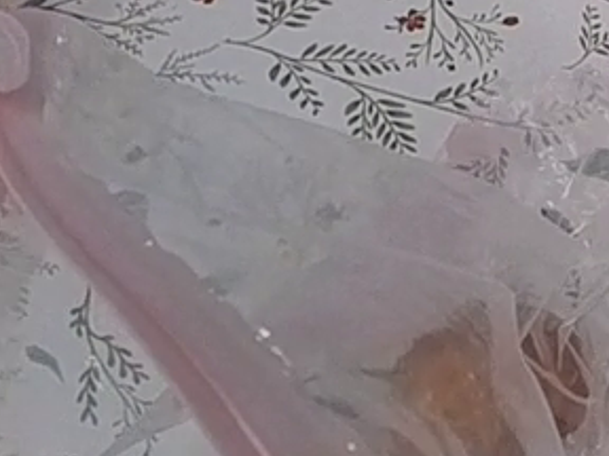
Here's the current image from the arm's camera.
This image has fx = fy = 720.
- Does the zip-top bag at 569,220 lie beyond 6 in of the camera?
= yes
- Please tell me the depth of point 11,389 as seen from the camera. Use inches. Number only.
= 11.9
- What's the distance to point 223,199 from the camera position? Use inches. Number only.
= 12.7
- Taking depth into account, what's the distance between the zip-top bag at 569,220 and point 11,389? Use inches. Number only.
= 10.5
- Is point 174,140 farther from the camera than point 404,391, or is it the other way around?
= point 174,140
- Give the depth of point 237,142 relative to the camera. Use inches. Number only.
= 13.1
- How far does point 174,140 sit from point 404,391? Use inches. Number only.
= 6.1
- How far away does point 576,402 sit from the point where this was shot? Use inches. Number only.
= 10.8
